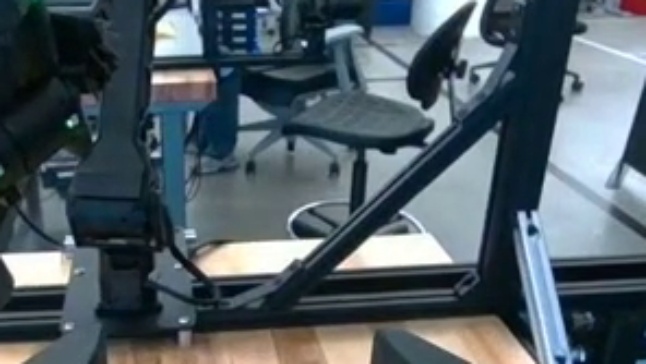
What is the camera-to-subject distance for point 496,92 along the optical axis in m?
0.641

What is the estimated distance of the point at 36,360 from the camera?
8.3cm

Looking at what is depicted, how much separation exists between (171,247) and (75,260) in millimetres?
141

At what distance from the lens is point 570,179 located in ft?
11.073

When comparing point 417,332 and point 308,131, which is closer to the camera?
point 417,332

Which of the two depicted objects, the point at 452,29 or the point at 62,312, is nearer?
the point at 62,312

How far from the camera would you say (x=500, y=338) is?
691 millimetres

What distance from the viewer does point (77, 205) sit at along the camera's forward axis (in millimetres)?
594

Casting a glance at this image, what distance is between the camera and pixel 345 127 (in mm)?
2194

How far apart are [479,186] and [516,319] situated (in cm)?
247.1

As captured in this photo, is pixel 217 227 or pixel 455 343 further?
pixel 217 227

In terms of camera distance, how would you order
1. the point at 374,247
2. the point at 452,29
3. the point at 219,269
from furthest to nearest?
the point at 452,29 → the point at 374,247 → the point at 219,269

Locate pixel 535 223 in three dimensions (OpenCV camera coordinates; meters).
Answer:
(0.190, 0.040, 0.691)

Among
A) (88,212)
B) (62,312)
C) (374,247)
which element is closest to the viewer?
(88,212)

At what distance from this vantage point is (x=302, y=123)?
7.285 feet

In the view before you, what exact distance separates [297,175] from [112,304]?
257.1cm

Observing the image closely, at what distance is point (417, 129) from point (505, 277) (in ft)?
5.069

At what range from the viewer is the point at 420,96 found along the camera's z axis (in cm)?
215.4

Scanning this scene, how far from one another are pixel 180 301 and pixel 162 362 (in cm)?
6.7

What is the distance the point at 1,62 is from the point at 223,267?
45.5 cm

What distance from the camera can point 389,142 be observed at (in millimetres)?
2160

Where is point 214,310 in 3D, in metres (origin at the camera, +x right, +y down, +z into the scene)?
(-0.102, 0.122, 0.661)

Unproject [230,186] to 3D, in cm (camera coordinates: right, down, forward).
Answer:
(-40.5, 2.0, 305.6)
